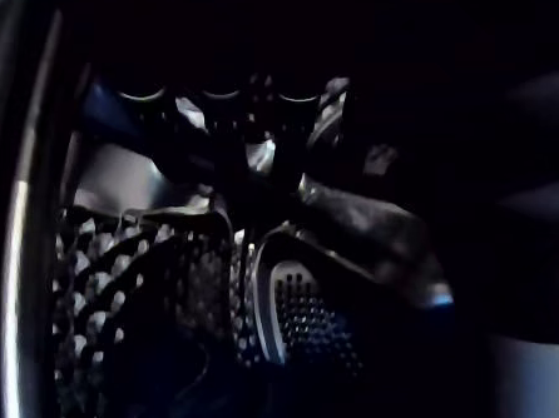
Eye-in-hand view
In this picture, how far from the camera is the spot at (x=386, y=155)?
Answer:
Roughly 68 mm.
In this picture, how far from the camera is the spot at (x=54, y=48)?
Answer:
Roughly 83 mm.
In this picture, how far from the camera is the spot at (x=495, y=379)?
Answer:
Roughly 70 mm.
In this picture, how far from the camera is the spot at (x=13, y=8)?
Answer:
Roughly 79 mm.
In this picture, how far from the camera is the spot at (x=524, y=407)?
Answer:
Roughly 69 mm.
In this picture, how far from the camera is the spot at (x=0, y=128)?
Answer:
Roughly 81 mm.
